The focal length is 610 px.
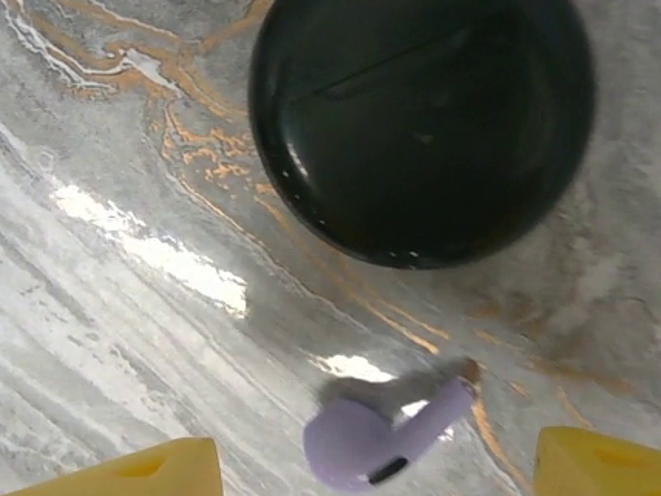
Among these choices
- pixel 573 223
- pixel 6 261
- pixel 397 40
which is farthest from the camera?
pixel 6 261

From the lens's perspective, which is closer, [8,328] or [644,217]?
[644,217]

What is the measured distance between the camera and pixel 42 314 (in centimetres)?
12.5

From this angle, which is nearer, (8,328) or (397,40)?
(397,40)

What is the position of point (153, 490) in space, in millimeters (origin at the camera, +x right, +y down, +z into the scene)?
(-21, 29, 75)

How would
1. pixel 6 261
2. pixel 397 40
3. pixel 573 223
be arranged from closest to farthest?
pixel 397 40 → pixel 573 223 → pixel 6 261

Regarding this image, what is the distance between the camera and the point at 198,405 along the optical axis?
0.124m

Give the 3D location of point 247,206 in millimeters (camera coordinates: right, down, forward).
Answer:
(-15, -7, 109)

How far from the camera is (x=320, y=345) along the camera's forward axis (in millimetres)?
115

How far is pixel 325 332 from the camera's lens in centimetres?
11.4

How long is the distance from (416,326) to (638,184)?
4.5cm

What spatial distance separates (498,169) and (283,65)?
0.032 meters

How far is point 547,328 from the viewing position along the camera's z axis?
105mm

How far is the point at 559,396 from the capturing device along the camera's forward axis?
0.356ft

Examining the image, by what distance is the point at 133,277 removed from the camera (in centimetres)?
11.8

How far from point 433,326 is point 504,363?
1.5 cm

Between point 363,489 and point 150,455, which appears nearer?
point 150,455

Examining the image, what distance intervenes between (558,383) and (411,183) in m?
0.052

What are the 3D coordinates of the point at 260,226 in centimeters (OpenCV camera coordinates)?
(-1.3, -0.4, 11.0)

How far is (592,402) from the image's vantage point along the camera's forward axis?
0.108 meters

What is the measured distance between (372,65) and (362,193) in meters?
0.018

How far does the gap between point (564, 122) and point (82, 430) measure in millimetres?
114

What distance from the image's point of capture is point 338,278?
0.360ft
